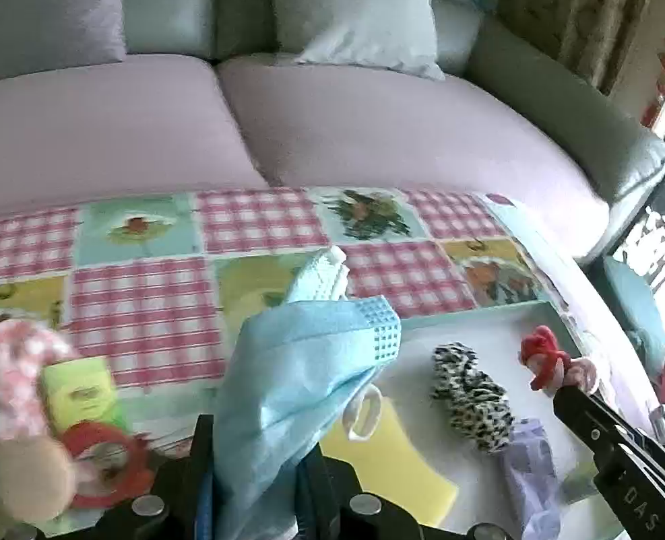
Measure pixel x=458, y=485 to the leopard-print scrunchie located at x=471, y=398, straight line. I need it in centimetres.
6.4 cm

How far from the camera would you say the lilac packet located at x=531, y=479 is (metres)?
0.263 m

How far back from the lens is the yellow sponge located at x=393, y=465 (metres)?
0.234 m

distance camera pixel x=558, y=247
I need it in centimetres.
53.7 cm

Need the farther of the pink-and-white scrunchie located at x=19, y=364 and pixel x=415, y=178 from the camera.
Pixel x=415, y=178

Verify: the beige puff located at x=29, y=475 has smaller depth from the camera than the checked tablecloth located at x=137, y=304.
Yes

